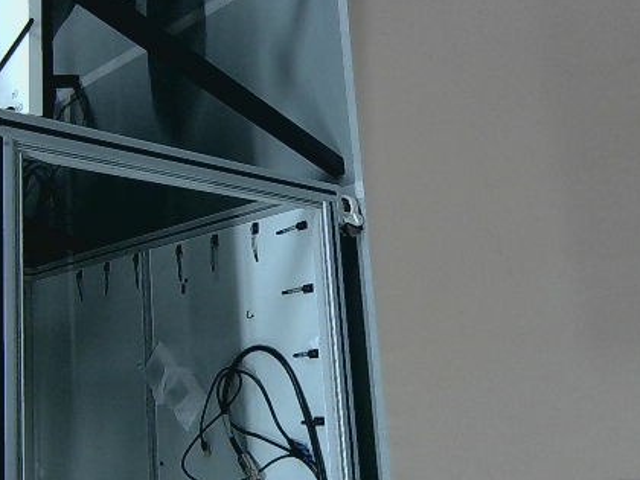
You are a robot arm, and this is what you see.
- Please report the distance between the lens and the surface at (342,191).
- 1.2 m
- Quick one: depth of the surface at (107,343)?
- 1.5 m
- For this image, determine the depth of the surface at (381,358).
- 0.4 m
- Which one is farther, camera-wise: the surface at (424,468) or the surface at (137,428)?
- the surface at (137,428)
- please estimate depth for the surface at (147,453)
- 1.3 m
- Find the distance between the surface at (162,336) and the camera.
- 1.4 m
